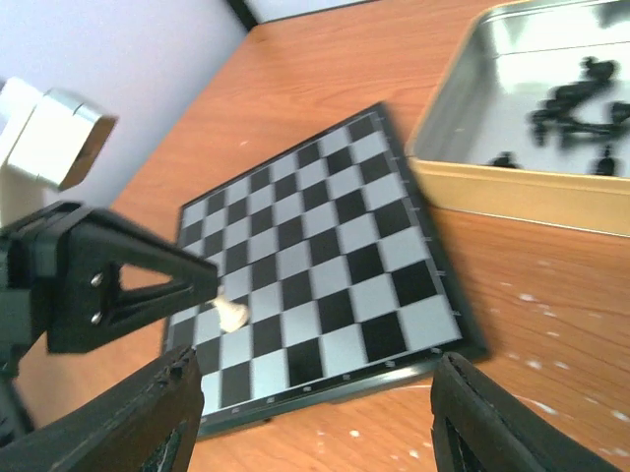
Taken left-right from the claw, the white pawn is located 0.08 meters to the left.
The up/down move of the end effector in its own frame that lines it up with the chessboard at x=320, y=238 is 0.09 meters down.
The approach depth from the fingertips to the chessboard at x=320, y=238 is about 0.23 meters.
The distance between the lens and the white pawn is 0.34 meters.
